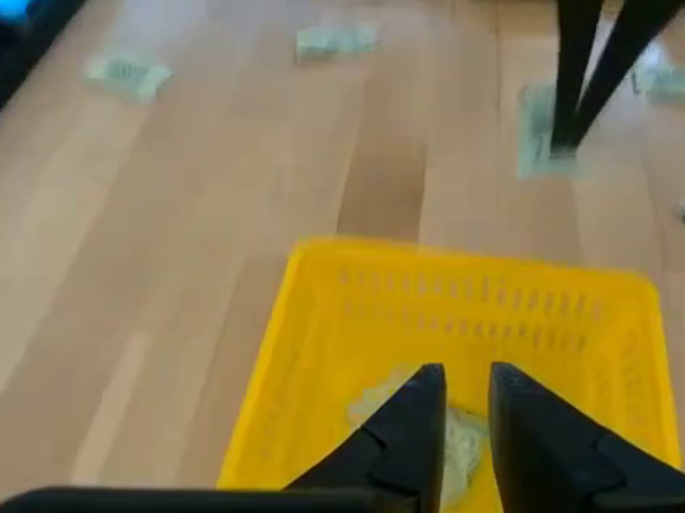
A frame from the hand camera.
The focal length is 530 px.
The lateral shift required before the jaws line up with the yellow plastic tray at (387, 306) is 2.6 centimeters left.
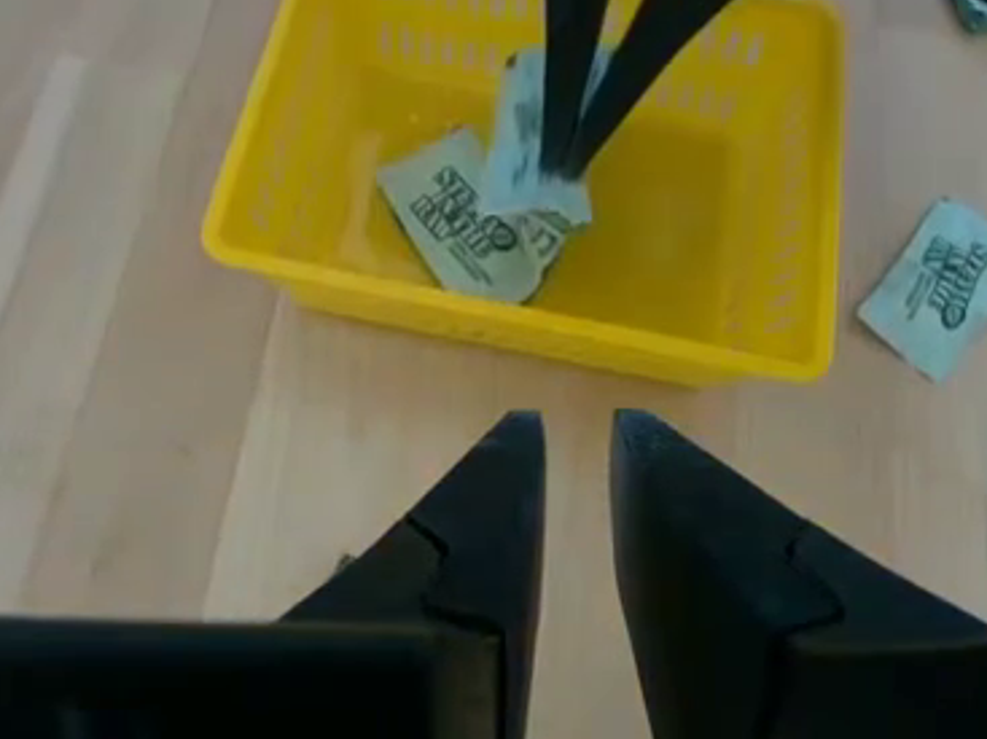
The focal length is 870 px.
The lateral shift required before the jaws line up with the yellow plastic tray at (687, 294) is 5.5 centimeters right.
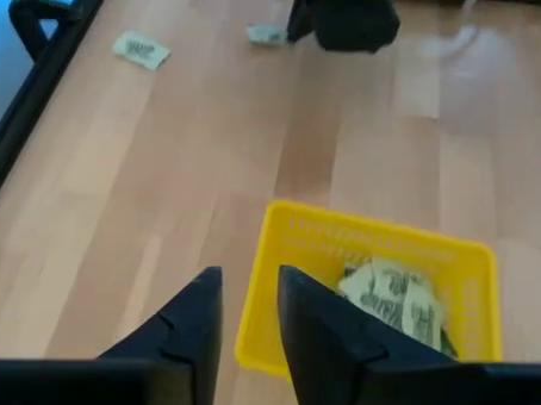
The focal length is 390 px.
The lateral shift required before the jaws line up with the yellow bin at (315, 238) is 6.4 centimeters right.
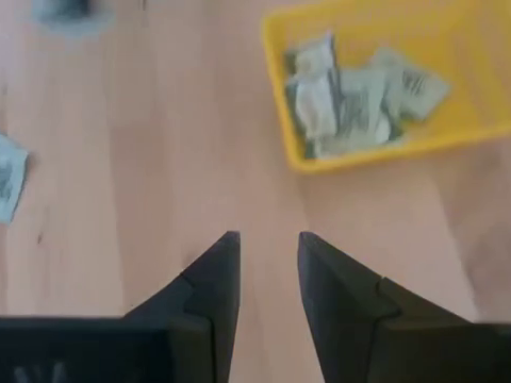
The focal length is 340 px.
The lateral shift required before the jaws line up with the shallow bright yellow plastic tray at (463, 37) is 15.3 centimeters right.
